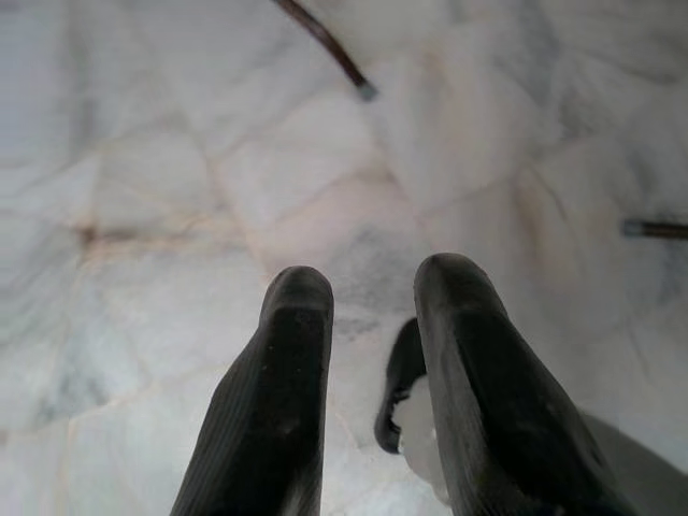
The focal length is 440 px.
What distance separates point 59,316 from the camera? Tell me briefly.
Maybe 67 cm.
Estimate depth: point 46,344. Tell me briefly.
Close to 66 cm.
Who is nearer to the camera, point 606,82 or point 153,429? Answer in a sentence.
The closer one is point 153,429.
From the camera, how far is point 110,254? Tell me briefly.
About 68 cm.
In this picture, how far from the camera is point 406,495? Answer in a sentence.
I'd say 62 cm.
